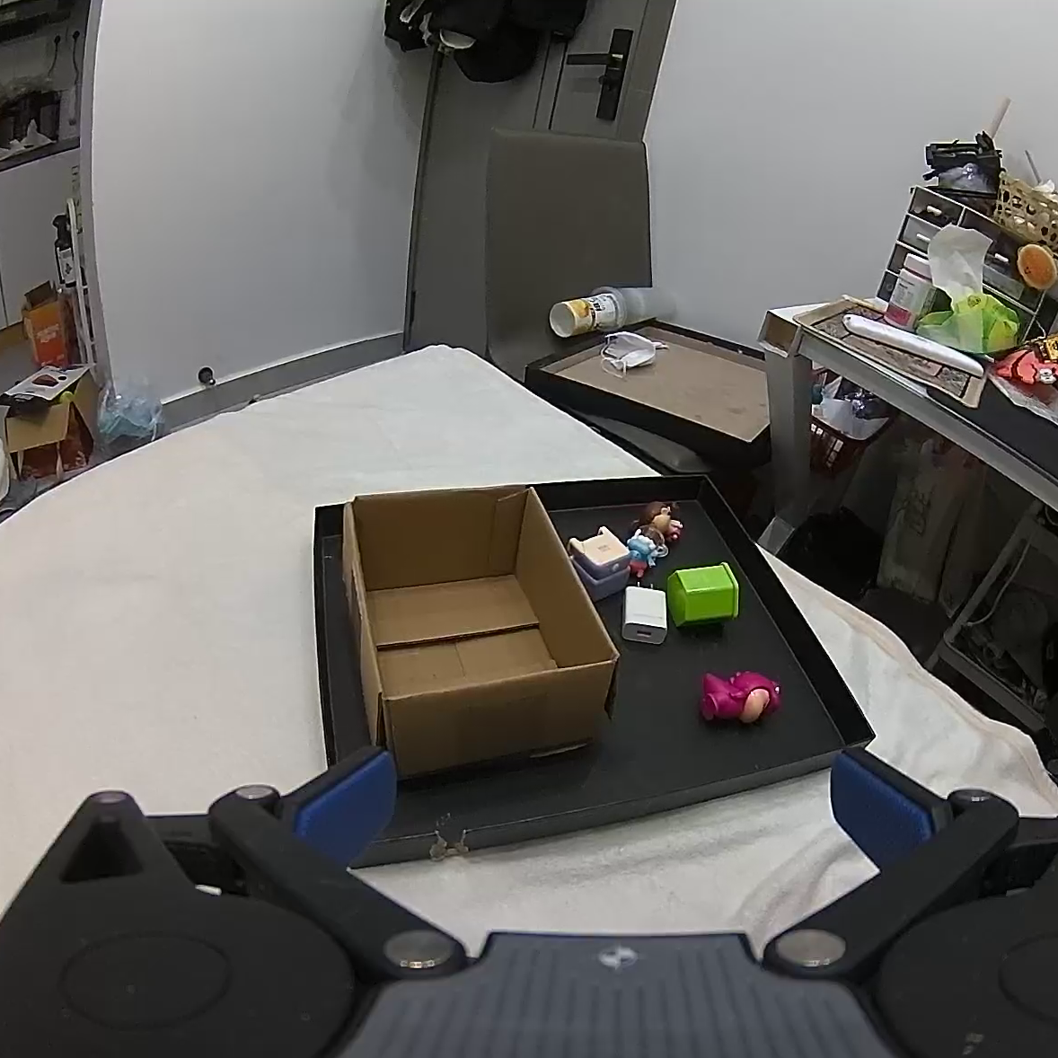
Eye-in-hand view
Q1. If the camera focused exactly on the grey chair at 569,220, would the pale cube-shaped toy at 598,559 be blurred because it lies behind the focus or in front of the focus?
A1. in front of the focus

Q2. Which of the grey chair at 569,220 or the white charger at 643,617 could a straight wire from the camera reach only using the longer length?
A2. the grey chair

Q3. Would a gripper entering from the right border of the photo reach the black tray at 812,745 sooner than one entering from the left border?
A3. yes

